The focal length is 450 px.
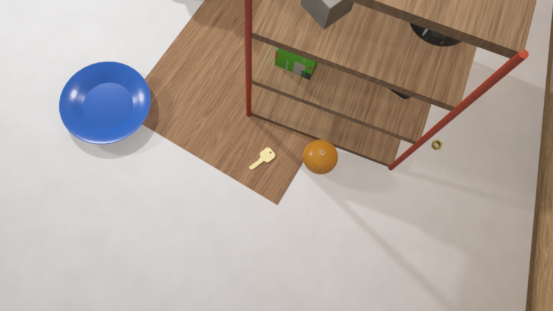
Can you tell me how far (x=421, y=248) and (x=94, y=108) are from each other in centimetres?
63.5

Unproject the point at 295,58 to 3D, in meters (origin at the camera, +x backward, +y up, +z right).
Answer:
(-0.664, 0.141, 0.028)

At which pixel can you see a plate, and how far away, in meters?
(104, 102), 0.832 meters

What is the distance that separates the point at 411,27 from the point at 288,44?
16.0 centimetres

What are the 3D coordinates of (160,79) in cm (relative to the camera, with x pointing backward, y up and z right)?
(-85.5, 14.2, -21.9)

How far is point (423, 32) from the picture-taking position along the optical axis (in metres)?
0.566

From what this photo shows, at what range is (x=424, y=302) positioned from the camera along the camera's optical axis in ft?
2.520

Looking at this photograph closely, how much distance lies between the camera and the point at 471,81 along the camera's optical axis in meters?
0.891

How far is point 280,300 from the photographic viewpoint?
2.481 feet

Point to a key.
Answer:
(263, 157)

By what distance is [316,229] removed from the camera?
2.601 ft

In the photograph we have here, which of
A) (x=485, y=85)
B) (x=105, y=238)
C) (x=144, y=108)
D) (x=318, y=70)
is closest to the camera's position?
(x=485, y=85)

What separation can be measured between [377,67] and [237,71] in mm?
365

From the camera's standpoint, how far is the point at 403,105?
70.4 centimetres

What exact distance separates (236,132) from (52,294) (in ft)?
1.332

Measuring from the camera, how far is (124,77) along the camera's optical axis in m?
0.840

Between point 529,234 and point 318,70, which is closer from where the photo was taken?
point 318,70

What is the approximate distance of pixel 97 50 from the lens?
0.865 meters

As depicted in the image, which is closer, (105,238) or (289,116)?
(105,238)
